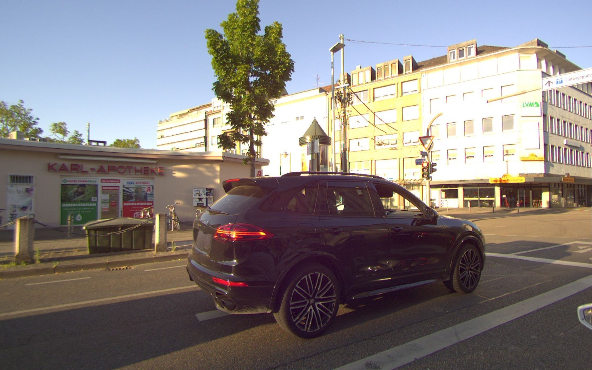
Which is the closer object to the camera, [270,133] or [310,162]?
[310,162]

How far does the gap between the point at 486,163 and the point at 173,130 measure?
193 feet

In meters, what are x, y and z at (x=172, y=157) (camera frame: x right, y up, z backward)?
(-7.35, 1.67, -17.79)

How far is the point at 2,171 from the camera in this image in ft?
45.3

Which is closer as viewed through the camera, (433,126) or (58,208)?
(58,208)

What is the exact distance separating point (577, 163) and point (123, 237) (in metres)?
49.6

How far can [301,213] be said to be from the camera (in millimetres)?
3114

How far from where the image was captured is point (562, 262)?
649 cm

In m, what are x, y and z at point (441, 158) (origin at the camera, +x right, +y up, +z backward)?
(17.02, 3.28, -36.14)

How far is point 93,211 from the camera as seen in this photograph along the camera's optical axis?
52.4ft

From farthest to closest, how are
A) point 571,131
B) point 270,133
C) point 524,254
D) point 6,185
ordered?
1. point 270,133
2. point 571,131
3. point 6,185
4. point 524,254

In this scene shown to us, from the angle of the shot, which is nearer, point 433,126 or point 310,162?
point 310,162

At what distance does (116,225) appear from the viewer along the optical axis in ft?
27.5

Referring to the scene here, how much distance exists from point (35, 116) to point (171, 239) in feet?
97.9

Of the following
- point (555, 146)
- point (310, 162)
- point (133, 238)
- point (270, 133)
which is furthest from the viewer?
point (270, 133)

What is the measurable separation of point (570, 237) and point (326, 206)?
10.6 m

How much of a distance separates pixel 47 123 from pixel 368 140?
3853cm

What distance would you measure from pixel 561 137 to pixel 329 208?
4387 cm

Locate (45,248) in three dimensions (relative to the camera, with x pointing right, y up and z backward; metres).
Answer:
(-7.06, -1.64, -8.47)

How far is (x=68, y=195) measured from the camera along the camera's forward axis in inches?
608

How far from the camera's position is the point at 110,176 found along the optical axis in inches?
647

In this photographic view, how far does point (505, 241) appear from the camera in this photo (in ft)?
30.7

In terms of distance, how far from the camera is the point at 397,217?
4144mm
